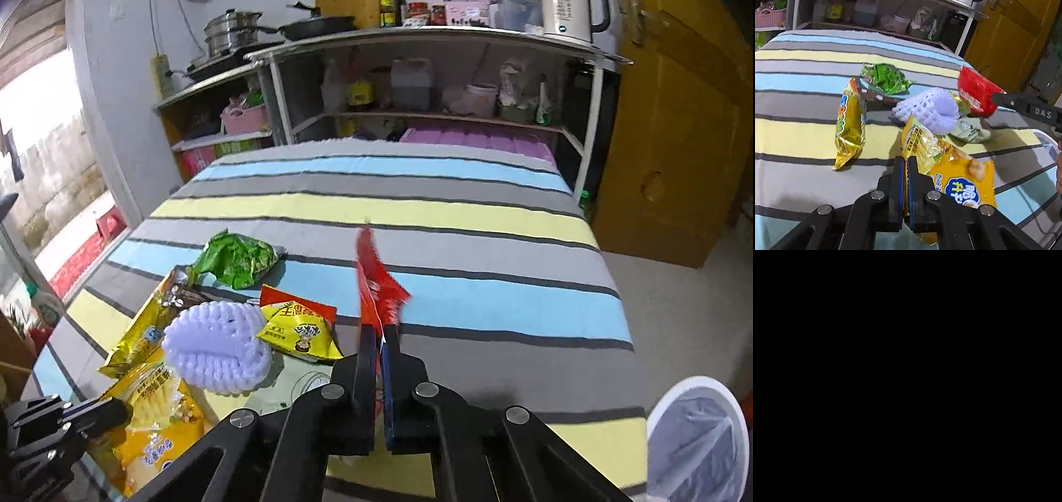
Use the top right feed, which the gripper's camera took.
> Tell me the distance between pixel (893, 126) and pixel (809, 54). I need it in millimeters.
229 mm
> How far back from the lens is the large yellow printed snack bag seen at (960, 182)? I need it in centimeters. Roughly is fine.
14 cm
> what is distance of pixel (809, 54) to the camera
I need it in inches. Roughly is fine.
10 in
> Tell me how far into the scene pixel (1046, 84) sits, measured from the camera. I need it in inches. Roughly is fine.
106 in
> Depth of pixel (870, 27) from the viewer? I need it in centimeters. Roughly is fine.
102 cm
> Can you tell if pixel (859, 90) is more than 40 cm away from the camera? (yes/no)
no
